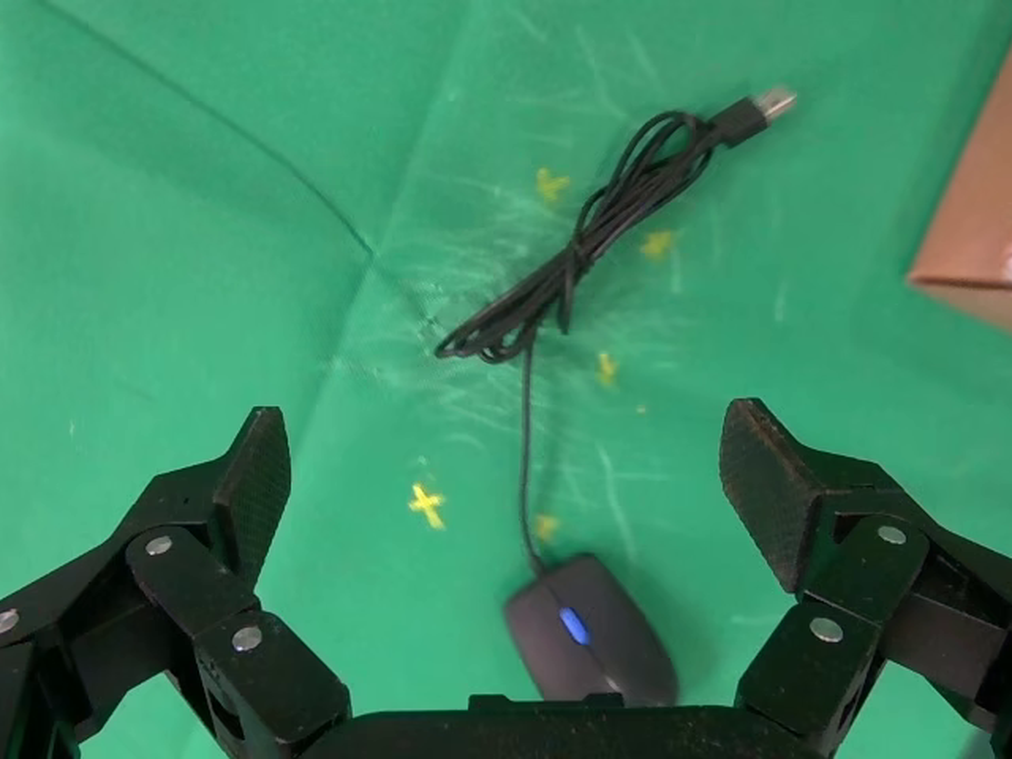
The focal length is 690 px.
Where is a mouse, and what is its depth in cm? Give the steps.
Pixel: (582, 633)
Endpoints: (531, 678), (644, 617)
Size in pixels = √((644 - 531)² + (678 - 617)²) = 128 px
Physical size ≈ 6.2 cm
Distance from the camera = focal length · physical size / size in pixels = 690 · 6.2 / 128 = 33.4 cm
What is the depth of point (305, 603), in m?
0.31
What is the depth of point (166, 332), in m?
0.27
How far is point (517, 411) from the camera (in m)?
0.31
